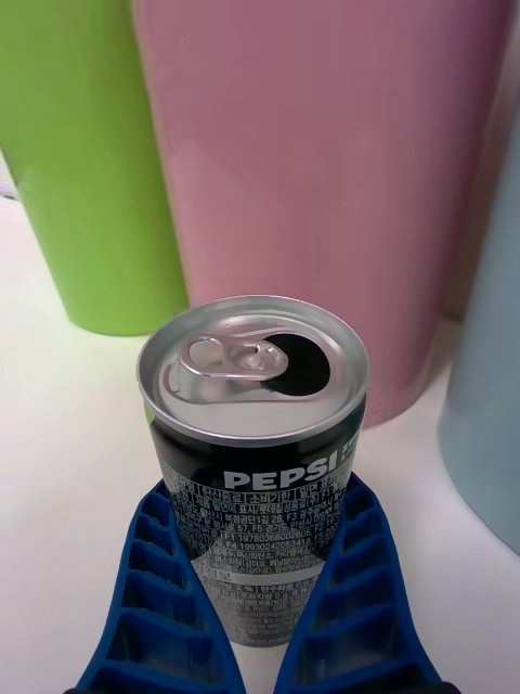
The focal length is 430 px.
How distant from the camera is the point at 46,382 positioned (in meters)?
0.291

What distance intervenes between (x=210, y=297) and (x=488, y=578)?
171 millimetres

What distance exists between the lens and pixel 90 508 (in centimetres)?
20.7

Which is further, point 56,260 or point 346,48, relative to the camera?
point 56,260

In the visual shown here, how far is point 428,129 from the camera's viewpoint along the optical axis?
0.146m

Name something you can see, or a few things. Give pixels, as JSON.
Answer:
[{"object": "can", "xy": [255, 455]}]

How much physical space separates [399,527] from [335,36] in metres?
0.188

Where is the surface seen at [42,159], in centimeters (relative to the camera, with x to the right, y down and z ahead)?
(-12.7, -11.4, 25.1)

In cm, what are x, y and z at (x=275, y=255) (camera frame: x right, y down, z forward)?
(0.8, -3.9, 17.7)

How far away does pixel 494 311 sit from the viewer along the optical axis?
6.04 inches

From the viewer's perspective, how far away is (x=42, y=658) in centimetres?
15.5

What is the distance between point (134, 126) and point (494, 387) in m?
0.226

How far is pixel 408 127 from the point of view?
0.144 m

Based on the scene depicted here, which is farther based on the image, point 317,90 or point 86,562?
point 86,562

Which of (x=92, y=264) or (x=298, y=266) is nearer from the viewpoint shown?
(x=298, y=266)

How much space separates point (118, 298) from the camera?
1.009 ft

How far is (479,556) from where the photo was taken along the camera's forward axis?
17.4 cm

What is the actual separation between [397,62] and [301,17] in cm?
3.2
